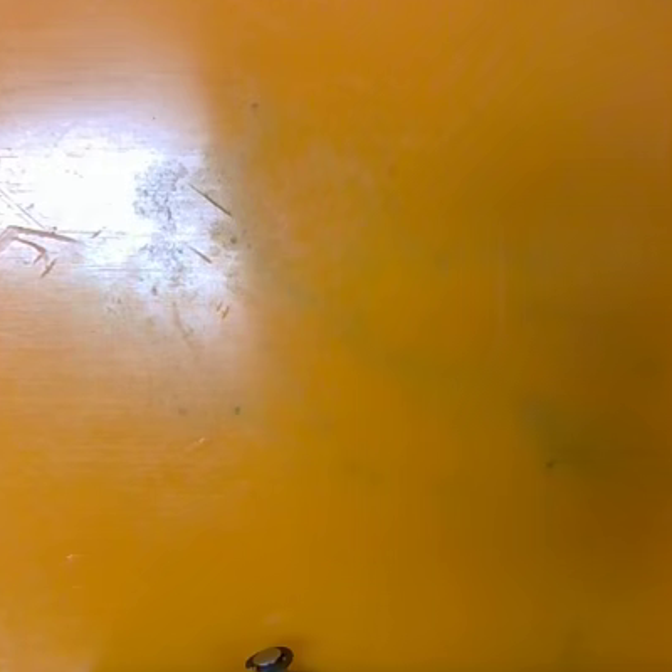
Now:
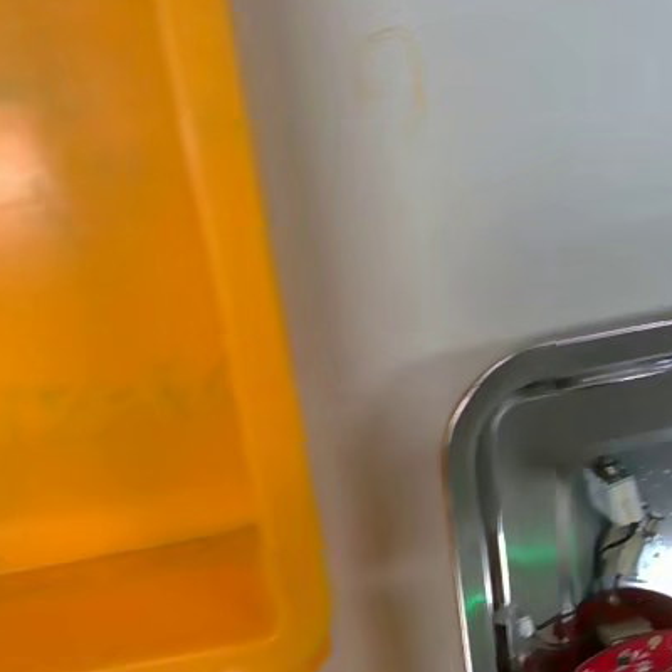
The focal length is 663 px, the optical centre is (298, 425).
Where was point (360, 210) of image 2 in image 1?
out of view
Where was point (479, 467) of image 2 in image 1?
out of view
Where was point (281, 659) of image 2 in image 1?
out of view
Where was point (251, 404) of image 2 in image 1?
out of view
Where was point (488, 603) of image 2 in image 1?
out of view
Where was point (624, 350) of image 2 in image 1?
out of view
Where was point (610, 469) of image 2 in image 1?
out of view
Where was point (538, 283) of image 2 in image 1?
out of view
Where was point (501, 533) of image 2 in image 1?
out of view
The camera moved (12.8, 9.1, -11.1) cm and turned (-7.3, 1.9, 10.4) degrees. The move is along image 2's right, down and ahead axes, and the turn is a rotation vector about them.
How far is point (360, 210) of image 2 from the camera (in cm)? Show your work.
Match in image 1: out of view, so can't triangulate
Depth ≈ 22.7 cm
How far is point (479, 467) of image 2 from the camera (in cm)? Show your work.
Match in image 1: out of view, so can't triangulate
Depth ≈ 25.6 cm
